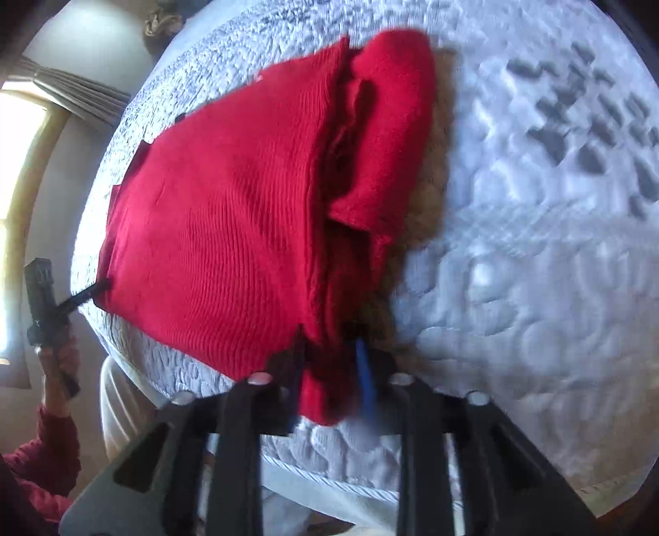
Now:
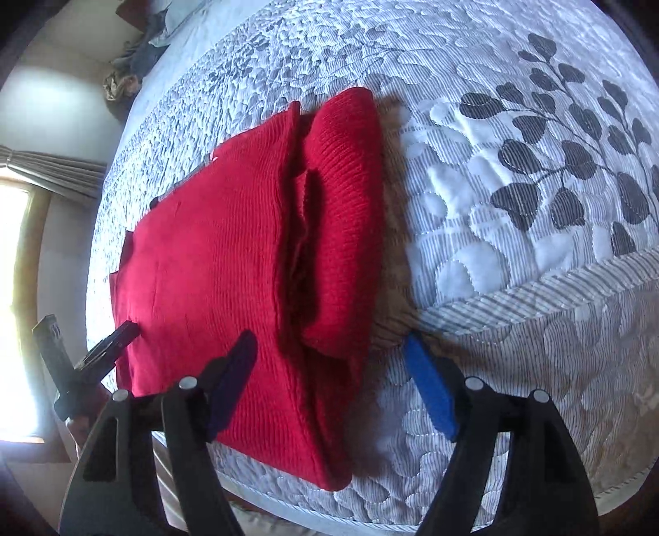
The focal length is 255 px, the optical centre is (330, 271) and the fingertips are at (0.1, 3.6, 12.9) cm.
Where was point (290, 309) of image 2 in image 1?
[323, 184]
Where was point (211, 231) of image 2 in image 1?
[240, 133]
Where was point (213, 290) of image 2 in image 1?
[231, 181]
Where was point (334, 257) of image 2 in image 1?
[378, 141]
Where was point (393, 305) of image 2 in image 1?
[427, 202]
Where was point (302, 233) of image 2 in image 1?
[348, 121]
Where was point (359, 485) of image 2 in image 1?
[347, 426]
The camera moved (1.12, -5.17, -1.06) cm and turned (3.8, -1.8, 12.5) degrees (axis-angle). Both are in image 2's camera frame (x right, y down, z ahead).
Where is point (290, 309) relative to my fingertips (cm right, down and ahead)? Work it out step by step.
Match in image 1: (323, 184)
Lens distortion: small
With the camera's turn undone = (323, 184) rotated by (-3.8, 1.8, -12.5) degrees = (315, 205)
Parallax in y = 205 - 309 = -104 px
Pixels from centre = 205 - 271 = -66 px
Depth = (focal length * move down - pixels from centre * move ahead) / parallax = (255 * (-5.17) - (-66) * (-1.06)) / (-104) = (-1318.35 - 69.96) / (-104) = -1388.31 / (-104) = 13.3 cm
Right of the camera = (x - centre x) * depth / focal length = (290 - 330) * 13.3 / 255 = -2.1 cm
Down from the camera = (y - centre y) * depth / focal length = (309 - 271) * 13.3 / 255 = 2.0 cm
Offset = (right, down, depth) - fingertips = (-2.1, 2.0, 13.3) - (0.1, 3.6, 12.9) = (-2.2, -1.6, 0.4) cm
Between the fingers? maybe
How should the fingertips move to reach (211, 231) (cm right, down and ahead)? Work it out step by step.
Match in image 1: (240, 133)
Lens distortion: too large to triangulate
Estimated depth: about 18.2 cm
Right of the camera: about -9.3 cm
Down from the camera: about -3.1 cm
Offset = (right, down, depth) - fingertips = (-9.3, -3.1, 18.2) - (0.1, 3.6, 12.9) = (-9.4, -6.7, 5.3) cm
Between the fingers? no
